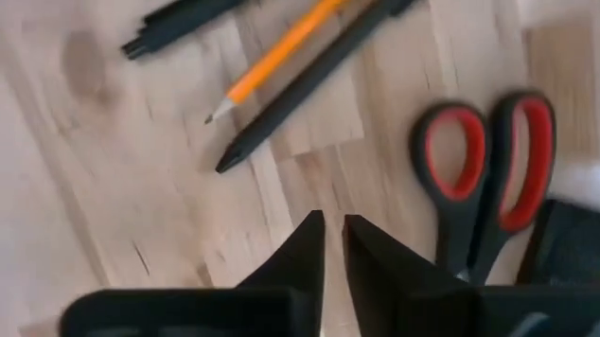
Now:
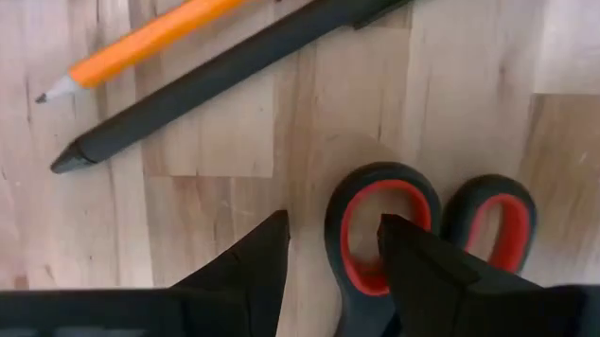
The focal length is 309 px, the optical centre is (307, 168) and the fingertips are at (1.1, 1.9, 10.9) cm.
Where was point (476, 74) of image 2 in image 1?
[480, 26]
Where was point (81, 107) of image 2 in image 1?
[221, 126]
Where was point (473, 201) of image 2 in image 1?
[506, 110]
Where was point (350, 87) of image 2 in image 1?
[401, 59]
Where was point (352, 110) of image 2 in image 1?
[406, 74]
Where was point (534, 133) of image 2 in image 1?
[530, 54]
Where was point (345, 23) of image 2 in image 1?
[389, 15]
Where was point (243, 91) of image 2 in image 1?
[330, 83]
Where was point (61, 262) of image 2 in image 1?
[227, 245]
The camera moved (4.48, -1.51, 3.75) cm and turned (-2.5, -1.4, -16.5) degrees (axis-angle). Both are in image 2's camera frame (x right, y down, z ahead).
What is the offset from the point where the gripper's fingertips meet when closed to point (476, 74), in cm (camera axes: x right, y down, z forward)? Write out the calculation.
Same point in image 1: (480, 26)
Lens distortion: small
Corrected for the turn = (480, 26) rotated by (2.5, 1.4, 16.5) degrees = (530, 66)
Disparity in x = 530 − 476 = 54 px
Pixels from centre = 530 − 307 = 223 px
Depth = (focal length × move right − pixels from centre × move ahead) ÷ disparity = (309 × 4.48 − 223 × 3.75) ÷ 54 = (1384.32 − 836.25) ÷ 54 = 548.07 ÷ 54 = 10.1 cm
Right of the camera = (x − centre x) × depth ÷ focal length = (476 − 307) × 10.1 ÷ 309 = 5.5 cm
Down from the camera = (y − centre y) × depth ÷ focal length = (74 − 168) × 10.1 ÷ 309 = -3.1 cm
From the fingertips = (right, down, depth) − fingertips = (5.5, -3.1, 10.1) − (1.1, 1.9, 10.9) = (4.4, -5.0, -0.8) cm
Between the fingers? no
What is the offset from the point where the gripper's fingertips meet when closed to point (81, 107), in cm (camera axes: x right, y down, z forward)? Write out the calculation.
Same point in image 1: (221, 126)
Lens distortion: small
Corrected for the turn = (221, 126) rotated by (2.5, 1.4, 16.5) degrees = (246, 91)
Disparity in x = 246 − 81 = 165 px
Pixels from centre = 246 − 307 = -61 px
Depth = (focal length × move right − pixels from centre × move ahead) ÷ disparity = (309 × 4.48 − (-61) × 3.75) ÷ 165 = (1384.32 − (-228.75)) ÷ 165 = 1613.07 ÷ 165 = 9.8 cm
Right of the camera = (x − centre x) × depth ÷ focal length = (81 − 307) × 9.8 ÷ 309 = -7.2 cm
Down from the camera = (y − centre y) × depth ÷ focal length = (107 − 168) × 9.8 ÷ 309 = -1.9 cm
From the fingertips = (right, down, depth) − fingertips = (-7.2, -1.9, 9.8) − (1.1, 1.9, 10.9) = (-8.3, -3.8, -1.1) cm
Between the fingers? no
